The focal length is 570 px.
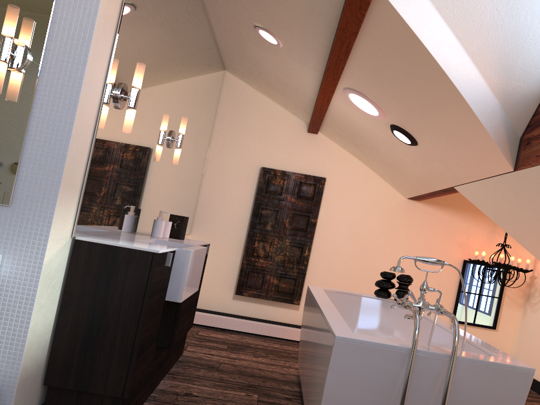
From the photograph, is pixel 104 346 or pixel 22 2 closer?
pixel 22 2

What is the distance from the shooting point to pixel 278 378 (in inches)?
157

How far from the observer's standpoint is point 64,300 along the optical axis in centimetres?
246

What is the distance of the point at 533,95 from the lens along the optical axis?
2922 millimetres

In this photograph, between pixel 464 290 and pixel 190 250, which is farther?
pixel 190 250

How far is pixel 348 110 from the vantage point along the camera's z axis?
4.34 metres

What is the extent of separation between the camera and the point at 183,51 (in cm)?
382

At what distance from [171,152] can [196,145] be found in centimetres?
94

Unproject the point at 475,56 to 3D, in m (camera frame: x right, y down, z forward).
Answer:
(0.99, -0.71, 2.77)

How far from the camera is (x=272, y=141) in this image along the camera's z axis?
226 inches

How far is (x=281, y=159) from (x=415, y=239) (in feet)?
5.10

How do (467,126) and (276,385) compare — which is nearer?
(467,126)

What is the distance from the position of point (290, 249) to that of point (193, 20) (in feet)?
8.11

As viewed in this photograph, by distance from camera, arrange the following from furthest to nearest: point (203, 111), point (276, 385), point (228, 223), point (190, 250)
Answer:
point (228, 223), point (203, 111), point (276, 385), point (190, 250)

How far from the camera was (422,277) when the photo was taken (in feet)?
18.5

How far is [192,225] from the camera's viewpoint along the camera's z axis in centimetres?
569

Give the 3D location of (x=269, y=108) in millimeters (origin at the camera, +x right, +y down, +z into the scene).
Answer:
(-2, -934, 5769)

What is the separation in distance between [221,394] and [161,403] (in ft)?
1.46

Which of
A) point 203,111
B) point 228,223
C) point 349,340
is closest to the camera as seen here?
point 349,340

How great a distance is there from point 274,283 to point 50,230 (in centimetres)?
354

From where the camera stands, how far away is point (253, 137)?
5.74 metres

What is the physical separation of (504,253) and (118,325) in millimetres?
4362

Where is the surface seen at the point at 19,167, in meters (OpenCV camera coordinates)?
(-0.96, -0.13, 2.24)
